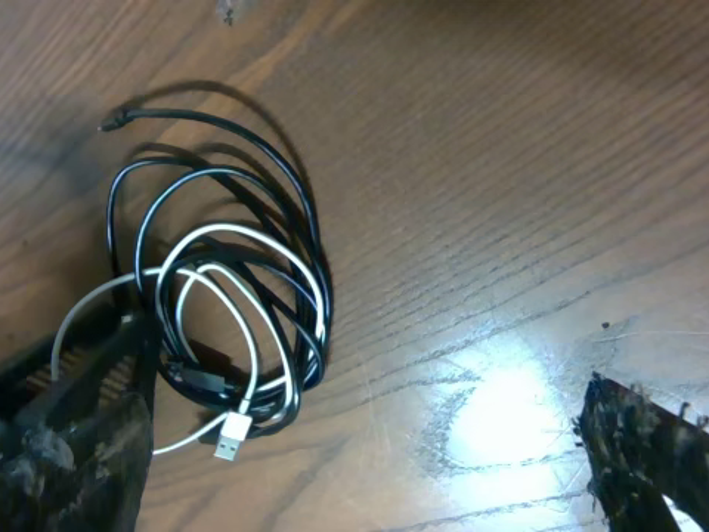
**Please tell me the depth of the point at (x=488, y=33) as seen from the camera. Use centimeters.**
~20.1 centimeters

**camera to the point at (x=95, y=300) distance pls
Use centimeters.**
~31.1 centimeters

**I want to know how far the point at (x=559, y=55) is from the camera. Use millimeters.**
~194 millimeters

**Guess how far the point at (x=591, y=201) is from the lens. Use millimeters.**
~203 millimeters

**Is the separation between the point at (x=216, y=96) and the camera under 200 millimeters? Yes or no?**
No

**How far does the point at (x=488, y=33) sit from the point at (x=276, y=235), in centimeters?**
~14.0 centimeters

